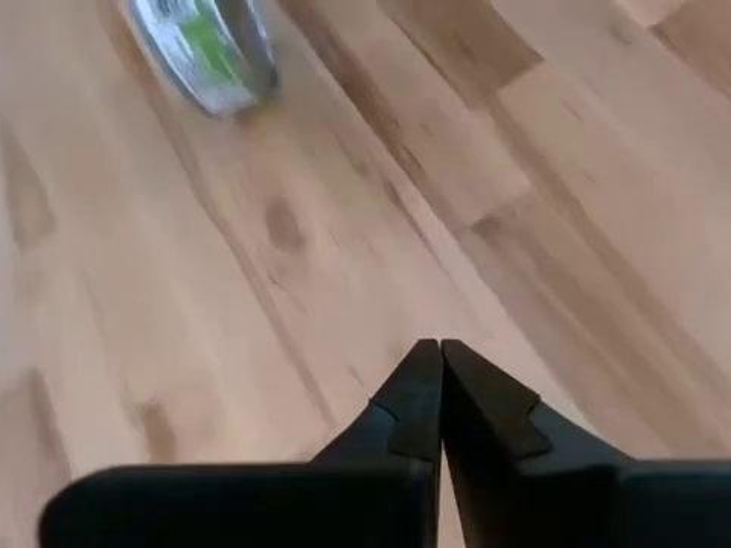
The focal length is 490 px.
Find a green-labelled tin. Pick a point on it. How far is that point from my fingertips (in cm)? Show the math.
Where the fingertips would meet: pixel (446, 359), depth: about 10.9 cm
Green-labelled tin: pixel (207, 38), depth: about 21.7 cm
Ahead = object depth - fingertip depth = 21.7 - 10.9 = 10.8 cm
Right of the fingertips: about -9.5 cm
Down from the fingertips: about -12.3 cm
Total distance = sqrt(ahead^2 + right^2 + down^2) = sqrt(10.8^2 + (-9.5)^2 + (-12.3)^2) = 18.9 cm
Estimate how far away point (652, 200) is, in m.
0.210
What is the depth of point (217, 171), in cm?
27.0
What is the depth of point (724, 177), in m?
0.206
